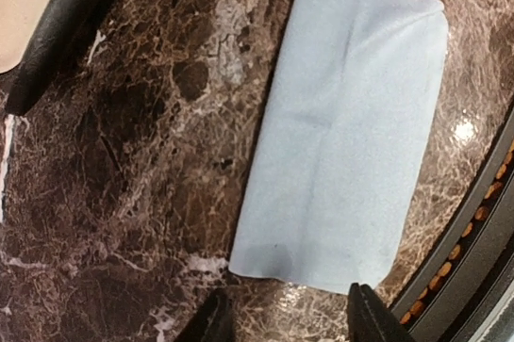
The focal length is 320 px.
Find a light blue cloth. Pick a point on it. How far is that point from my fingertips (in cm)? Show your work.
Where the fingertips would meet: at (292, 300), depth ≈ 9.2 cm
Light blue cloth: at (345, 128), depth ≈ 12.8 cm
Ahead = object depth − fingertip depth = 12.8 − 9.2 = 3.6 cm
Right of the fingertips ≈ 2.2 cm
Down from the fingertips ≈ -5.4 cm
Total distance = √(ahead² + right² + down²) = √(3.6² + 2.2² + (-5.4)²) = 6.9 cm
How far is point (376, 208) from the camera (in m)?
0.128
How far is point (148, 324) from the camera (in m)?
0.129
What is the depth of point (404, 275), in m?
0.130
